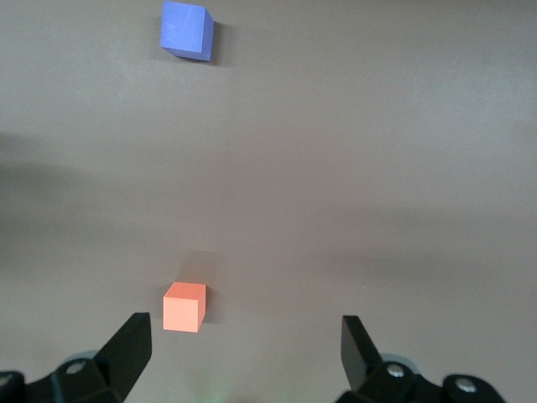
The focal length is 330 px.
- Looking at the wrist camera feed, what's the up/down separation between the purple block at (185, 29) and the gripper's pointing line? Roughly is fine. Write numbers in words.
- Up ten inches.
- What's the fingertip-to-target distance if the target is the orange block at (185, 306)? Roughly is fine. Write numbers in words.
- Seventeen inches.
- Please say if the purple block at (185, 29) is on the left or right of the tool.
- Left.
